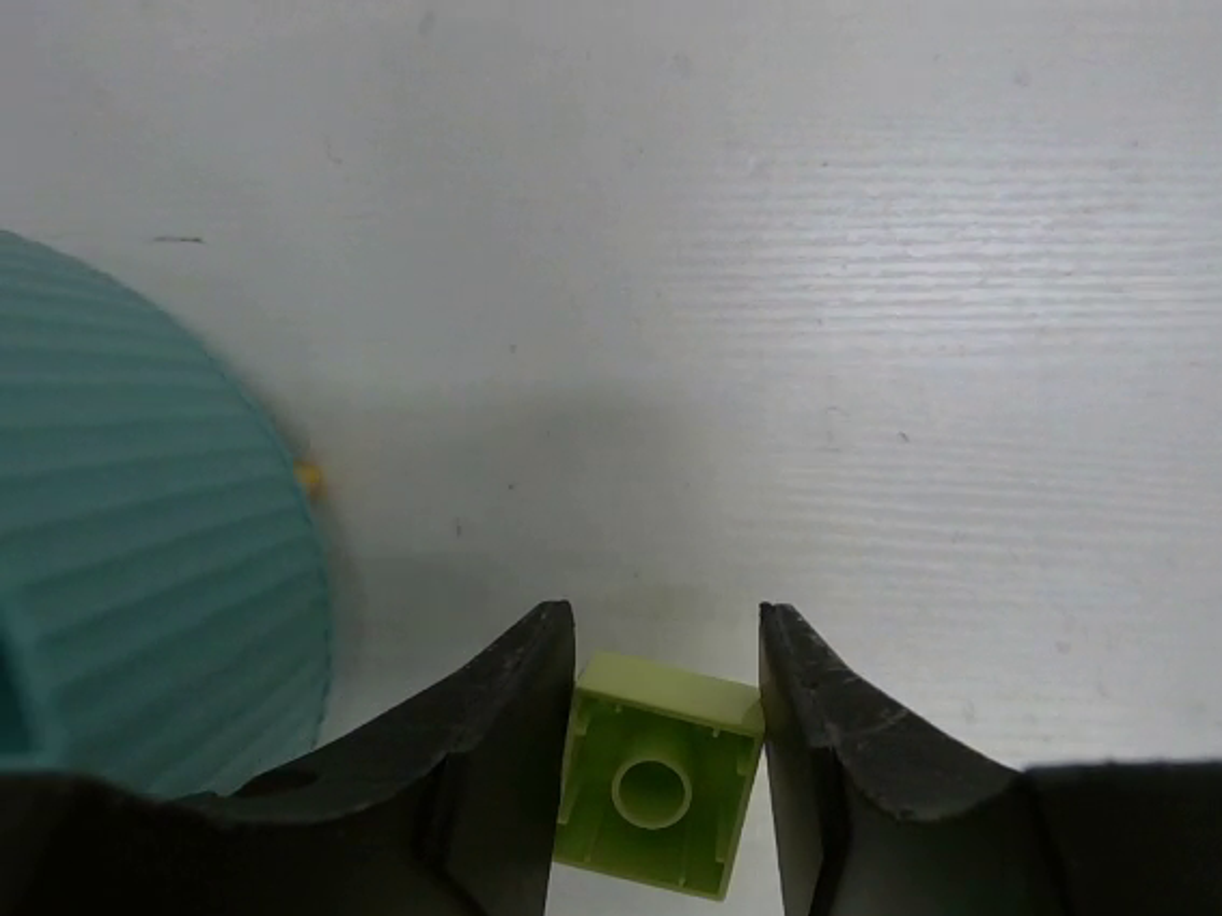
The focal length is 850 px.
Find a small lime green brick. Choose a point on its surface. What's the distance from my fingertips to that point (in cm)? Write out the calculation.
Where the fingertips would meet: pixel (662, 621), depth ≈ 14.9 cm
Small lime green brick: pixel (662, 742), depth ≈ 13.6 cm
Ahead = object depth - fingertip depth = 13.6 - 14.9 = -1.3 cm
Right of the fingertips ≈ 0.1 cm
Down from the fingertips ≈ 1.8 cm
Distance = √(ahead² + right² + down²) = √((-1.3)² + 0.1² + 1.8²) = 2.2 cm
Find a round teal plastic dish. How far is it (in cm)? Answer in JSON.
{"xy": [164, 598], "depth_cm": 11.4}
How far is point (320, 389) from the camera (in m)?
0.176
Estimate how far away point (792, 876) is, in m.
0.099
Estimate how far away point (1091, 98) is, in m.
0.167
